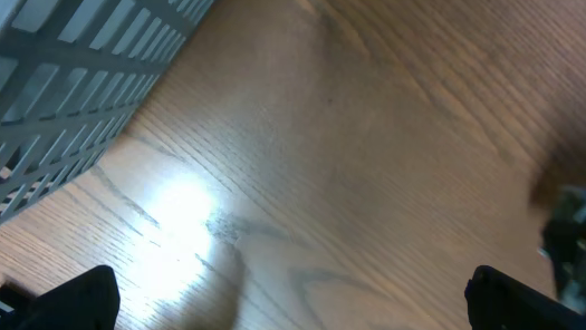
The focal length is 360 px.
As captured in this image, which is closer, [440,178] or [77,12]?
[77,12]

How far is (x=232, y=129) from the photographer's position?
0.343m

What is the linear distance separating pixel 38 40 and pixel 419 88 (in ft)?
1.009

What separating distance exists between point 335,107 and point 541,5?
0.712 ft

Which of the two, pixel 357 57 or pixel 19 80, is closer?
pixel 19 80

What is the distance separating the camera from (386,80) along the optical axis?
0.342m

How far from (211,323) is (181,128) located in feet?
0.663

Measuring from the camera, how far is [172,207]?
1.154ft

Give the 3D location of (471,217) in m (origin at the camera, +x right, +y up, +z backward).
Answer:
(0.182, -0.054, -0.369)

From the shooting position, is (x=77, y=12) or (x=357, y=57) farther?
(x=357, y=57)

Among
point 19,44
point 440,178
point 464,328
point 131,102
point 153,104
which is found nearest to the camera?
point 19,44

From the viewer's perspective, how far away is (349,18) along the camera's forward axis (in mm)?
331

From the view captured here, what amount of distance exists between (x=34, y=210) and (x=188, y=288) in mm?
167

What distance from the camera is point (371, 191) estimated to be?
0.359 metres

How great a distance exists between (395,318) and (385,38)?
28.4cm

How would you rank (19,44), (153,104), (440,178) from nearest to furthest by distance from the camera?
(19,44), (153,104), (440,178)

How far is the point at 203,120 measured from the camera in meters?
0.340

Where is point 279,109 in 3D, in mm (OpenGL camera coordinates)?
(-13, 52, -342)

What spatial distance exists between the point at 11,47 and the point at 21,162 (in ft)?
0.279

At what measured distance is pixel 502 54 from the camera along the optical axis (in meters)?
0.344

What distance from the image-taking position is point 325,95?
34.2 centimetres

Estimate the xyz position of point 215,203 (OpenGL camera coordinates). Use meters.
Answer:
(-0.075, -0.037, -0.353)

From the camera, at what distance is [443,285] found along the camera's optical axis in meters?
0.380
